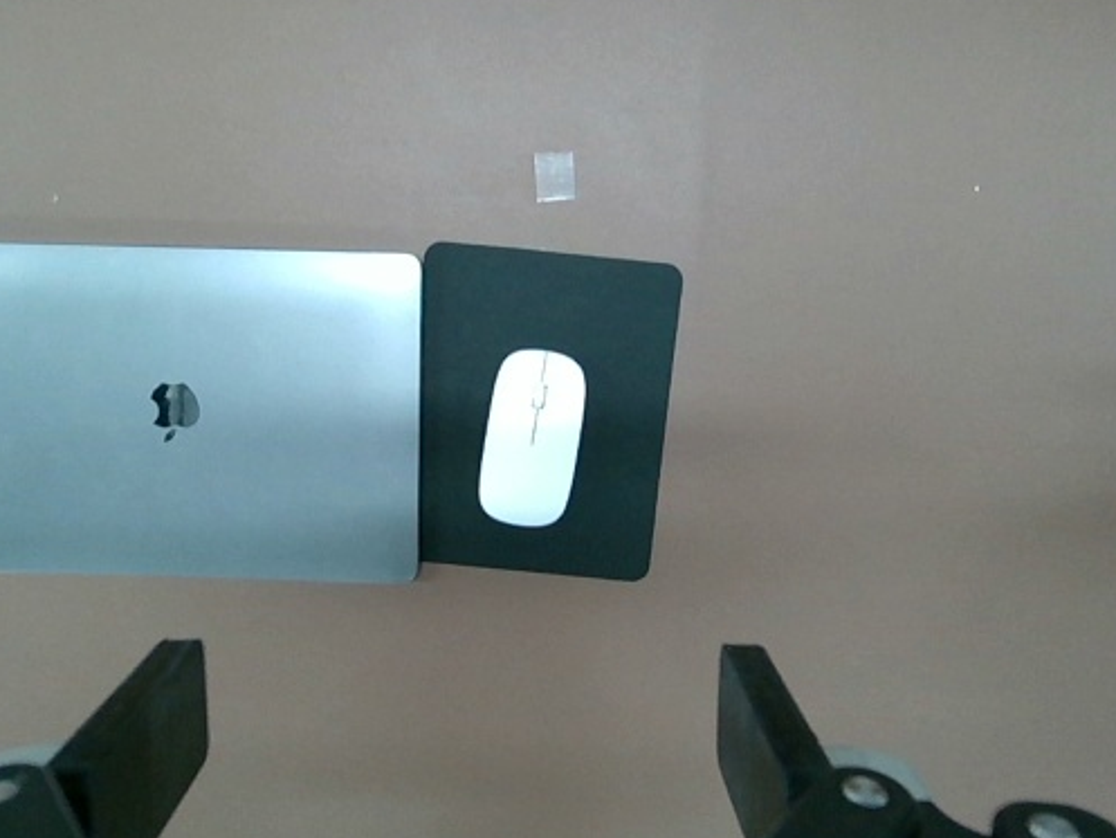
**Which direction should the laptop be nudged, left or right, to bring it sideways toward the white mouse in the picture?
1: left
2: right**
2

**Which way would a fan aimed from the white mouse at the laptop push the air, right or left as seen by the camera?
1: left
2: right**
1

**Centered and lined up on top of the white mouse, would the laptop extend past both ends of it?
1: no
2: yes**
2

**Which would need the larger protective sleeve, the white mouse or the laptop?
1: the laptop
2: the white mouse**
1

